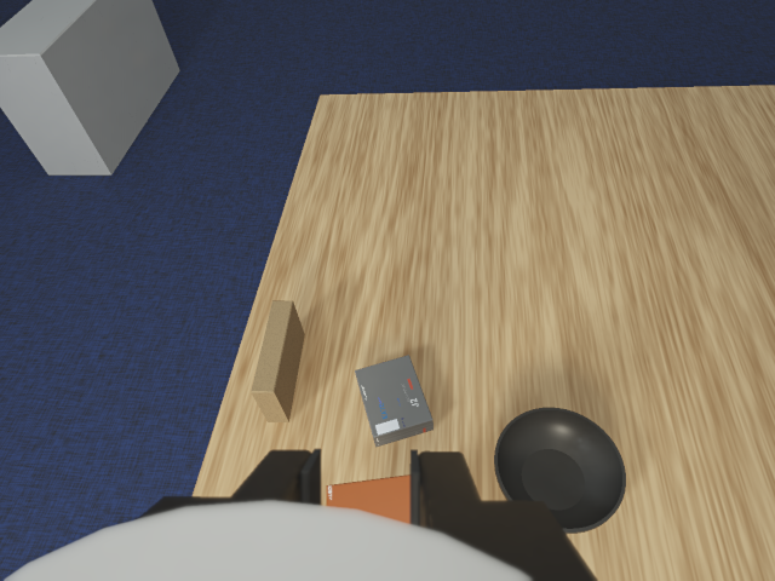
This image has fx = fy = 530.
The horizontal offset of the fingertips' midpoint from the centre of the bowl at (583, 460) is 5.9 inches.
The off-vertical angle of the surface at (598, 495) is 51 degrees.
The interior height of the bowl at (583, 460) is 1.1 inches.
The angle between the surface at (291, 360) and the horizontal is 90 degrees.
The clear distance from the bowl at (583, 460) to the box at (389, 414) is 2.1 inches.
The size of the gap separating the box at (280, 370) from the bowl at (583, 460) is 6.9 inches.
